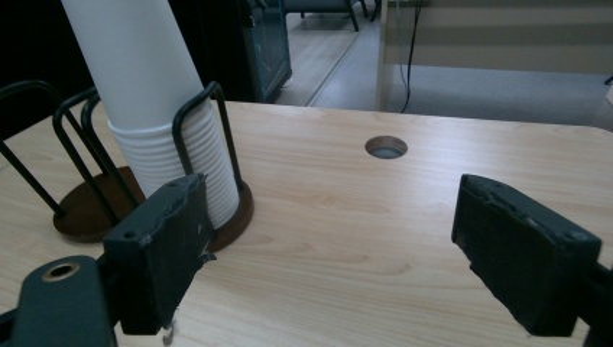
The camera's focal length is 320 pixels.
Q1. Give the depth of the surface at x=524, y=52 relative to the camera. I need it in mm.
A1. 1257

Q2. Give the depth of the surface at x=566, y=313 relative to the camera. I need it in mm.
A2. 63

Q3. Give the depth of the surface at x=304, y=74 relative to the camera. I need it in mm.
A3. 2321

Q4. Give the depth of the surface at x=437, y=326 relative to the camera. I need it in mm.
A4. 210

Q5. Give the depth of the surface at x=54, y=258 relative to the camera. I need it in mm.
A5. 283

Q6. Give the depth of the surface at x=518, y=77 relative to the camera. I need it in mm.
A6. 2033

